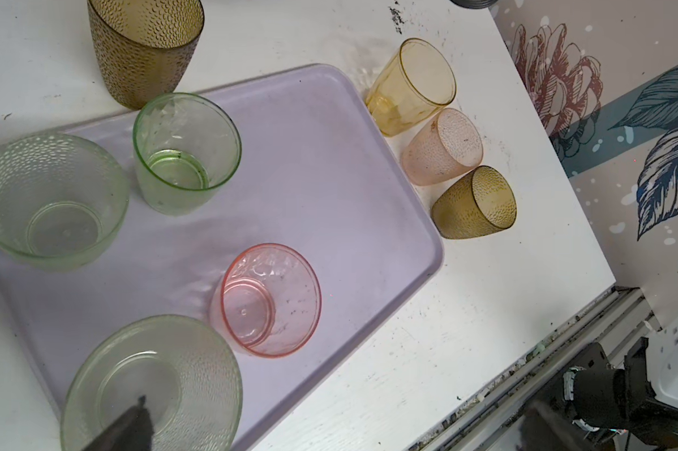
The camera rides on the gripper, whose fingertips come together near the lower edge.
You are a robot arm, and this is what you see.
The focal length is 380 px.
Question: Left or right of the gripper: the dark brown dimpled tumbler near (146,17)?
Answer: Left

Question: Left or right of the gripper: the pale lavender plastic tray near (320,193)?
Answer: Left

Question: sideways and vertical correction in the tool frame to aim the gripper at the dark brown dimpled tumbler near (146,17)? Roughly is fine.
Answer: Left 16 cm, up 8 cm

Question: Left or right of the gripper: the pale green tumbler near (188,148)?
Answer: Left

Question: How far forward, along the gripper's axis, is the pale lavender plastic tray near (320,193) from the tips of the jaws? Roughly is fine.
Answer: 31 cm

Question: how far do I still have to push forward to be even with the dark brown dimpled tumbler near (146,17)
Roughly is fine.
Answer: 30 cm

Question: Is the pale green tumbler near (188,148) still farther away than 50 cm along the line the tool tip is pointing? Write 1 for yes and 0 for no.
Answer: 0

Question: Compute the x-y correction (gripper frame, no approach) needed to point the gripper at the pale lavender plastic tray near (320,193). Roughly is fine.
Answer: Left 1 cm, down 9 cm

